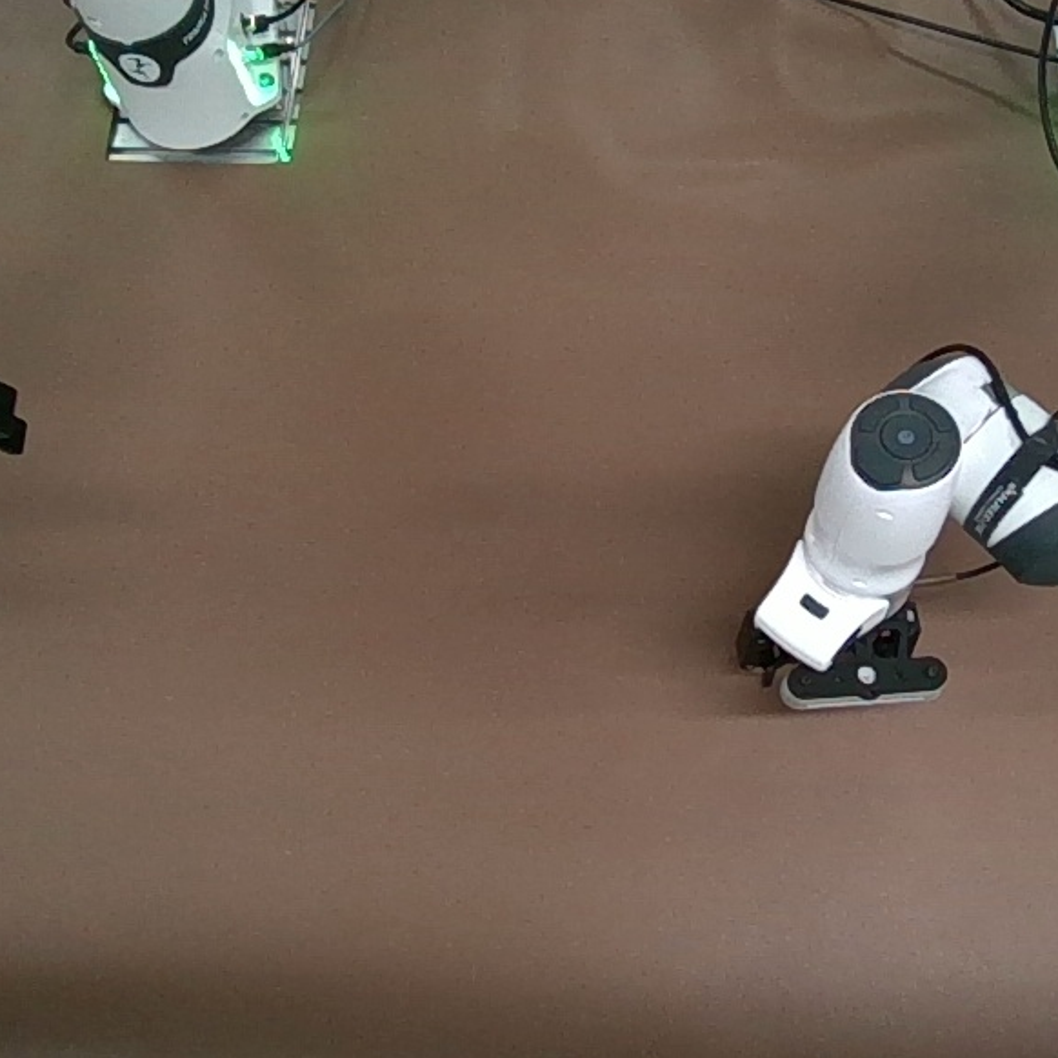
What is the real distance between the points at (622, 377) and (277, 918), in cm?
59.0
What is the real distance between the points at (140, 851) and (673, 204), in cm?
79.7
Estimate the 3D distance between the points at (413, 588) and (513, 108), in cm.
54.0
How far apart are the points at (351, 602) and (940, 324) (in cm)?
63.8
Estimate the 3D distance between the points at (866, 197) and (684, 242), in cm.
19.9
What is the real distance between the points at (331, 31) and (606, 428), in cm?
57.2
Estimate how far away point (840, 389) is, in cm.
116.9
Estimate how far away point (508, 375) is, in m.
1.174
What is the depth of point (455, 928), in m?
1.005
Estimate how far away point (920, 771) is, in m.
1.049
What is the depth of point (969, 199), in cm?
123.5
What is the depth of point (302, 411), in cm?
116.1
